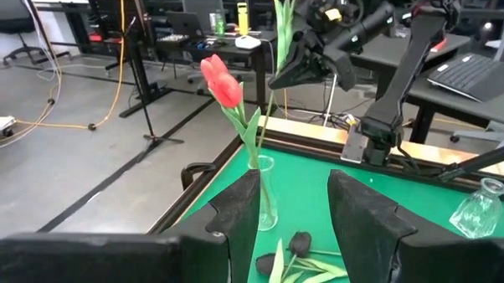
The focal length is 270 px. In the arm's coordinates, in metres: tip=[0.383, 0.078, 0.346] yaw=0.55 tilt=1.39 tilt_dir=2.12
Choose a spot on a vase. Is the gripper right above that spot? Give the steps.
Vase: at (266, 195)
Spot straight below the gripper: below the picture
Gap right in the picture ≈ -0.020 m
Gap up in the picture ≈ 0.288 m
Picture right, in the arm's axes = (cos(yaw), sin(yaw)) = (cos(0.55), sin(0.55)) = (0.853, 0.523)
Picture up, in the arm's axes = (-sin(yaw), cos(yaw)) = (-0.523, 0.853)
Move = gap right × picture right + gap up × picture up = -0.020 × (0.853, 0.523) + 0.288 × (-0.523, 0.853) = (-0.168, 0.235) m
New position = tip + move = (0.383, 0.078) + (-0.168, 0.235) = (0.215, 0.313) m
Length of the move = √((-0.168)² + 0.235²) = 0.289 m
Lined up (within 0.02 m)? 0.289 ≥ 0.02, so no
